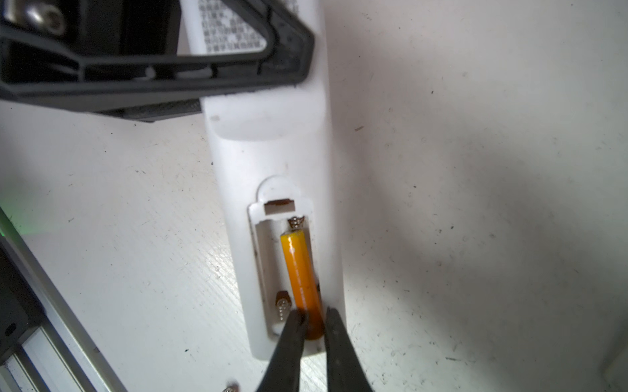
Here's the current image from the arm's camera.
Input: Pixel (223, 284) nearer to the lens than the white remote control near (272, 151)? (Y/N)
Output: N.
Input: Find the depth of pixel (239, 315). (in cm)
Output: 18.9 cm.
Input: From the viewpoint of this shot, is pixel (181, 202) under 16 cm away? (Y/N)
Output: N.
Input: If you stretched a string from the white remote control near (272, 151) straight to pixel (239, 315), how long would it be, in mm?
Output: Straight line: 159 mm.
